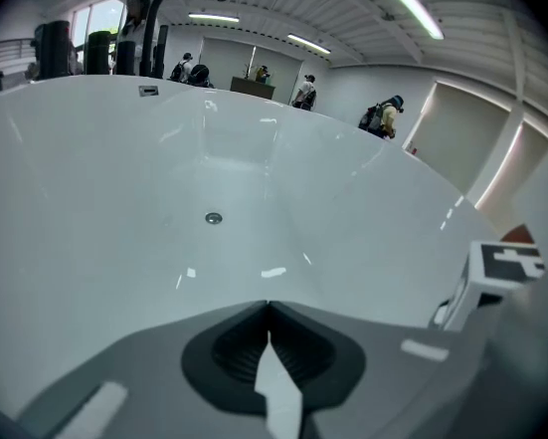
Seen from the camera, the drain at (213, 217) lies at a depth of 59 cm.
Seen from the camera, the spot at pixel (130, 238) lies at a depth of 38 cm.
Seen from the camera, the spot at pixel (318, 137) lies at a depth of 65 cm.
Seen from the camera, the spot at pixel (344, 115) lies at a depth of 369 cm.
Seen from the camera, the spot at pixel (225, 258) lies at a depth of 48 cm.
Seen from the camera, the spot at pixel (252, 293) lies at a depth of 42 cm.
